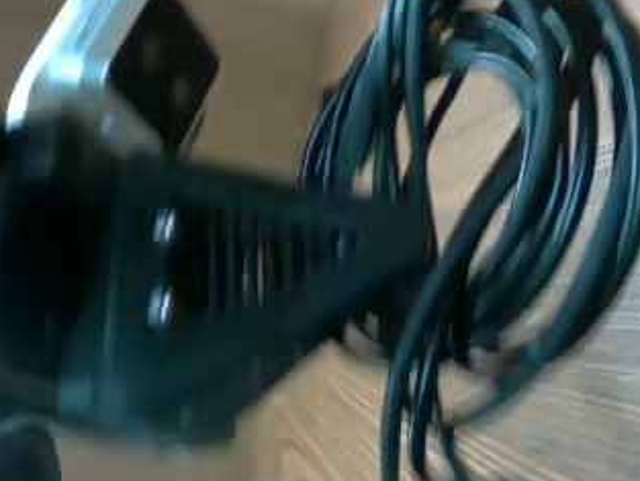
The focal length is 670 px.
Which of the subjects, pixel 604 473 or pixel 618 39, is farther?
pixel 604 473

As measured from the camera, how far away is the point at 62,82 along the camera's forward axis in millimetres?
189

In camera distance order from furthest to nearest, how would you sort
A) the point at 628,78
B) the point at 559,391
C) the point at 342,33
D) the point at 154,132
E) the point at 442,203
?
the point at 342,33
the point at 442,203
the point at 559,391
the point at 154,132
the point at 628,78

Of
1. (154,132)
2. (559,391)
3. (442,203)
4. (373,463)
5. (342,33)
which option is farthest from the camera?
(342,33)

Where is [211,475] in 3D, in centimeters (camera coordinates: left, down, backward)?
(13.9, 30.9, -90.0)

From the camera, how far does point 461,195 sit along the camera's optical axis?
39.2 centimetres

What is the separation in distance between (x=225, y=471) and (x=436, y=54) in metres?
0.847

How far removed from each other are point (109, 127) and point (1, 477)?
0.129 meters

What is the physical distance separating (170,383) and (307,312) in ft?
0.109

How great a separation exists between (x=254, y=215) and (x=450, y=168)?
0.271 meters

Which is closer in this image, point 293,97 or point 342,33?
point 342,33

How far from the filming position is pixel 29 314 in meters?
0.151

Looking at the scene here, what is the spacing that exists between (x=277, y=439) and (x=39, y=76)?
2.118ft

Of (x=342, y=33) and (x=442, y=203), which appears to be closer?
(x=442, y=203)

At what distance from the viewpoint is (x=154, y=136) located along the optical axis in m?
0.208

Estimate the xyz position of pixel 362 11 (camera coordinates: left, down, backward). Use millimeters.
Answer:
(-48, -249, -708)

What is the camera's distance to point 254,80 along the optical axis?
3.140 feet

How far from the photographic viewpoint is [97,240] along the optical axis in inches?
6.36

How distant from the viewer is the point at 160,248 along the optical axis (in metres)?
0.159

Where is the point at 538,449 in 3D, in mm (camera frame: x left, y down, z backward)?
(-93, 89, -277)

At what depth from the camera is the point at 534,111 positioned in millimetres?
122

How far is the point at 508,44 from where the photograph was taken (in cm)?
13.0

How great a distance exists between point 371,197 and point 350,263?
17 millimetres
